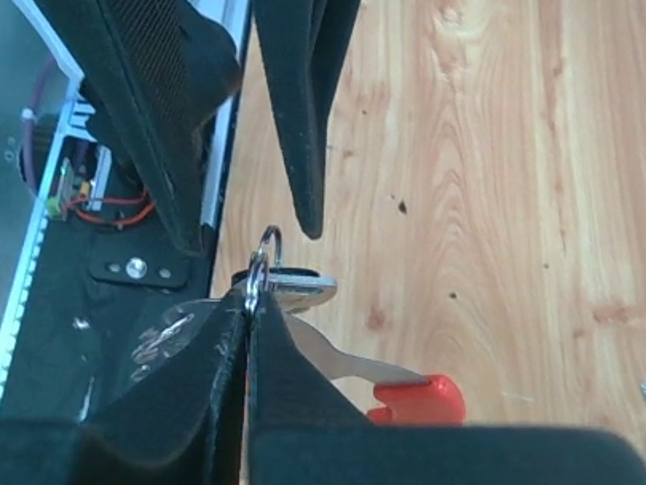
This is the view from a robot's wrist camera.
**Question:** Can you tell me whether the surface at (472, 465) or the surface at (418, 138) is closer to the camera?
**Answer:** surface at (472, 465)

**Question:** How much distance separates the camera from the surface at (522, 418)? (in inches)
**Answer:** 18.1

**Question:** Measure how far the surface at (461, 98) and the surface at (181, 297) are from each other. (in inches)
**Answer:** 10.8

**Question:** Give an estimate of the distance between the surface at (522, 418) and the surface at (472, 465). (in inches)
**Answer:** 17.9

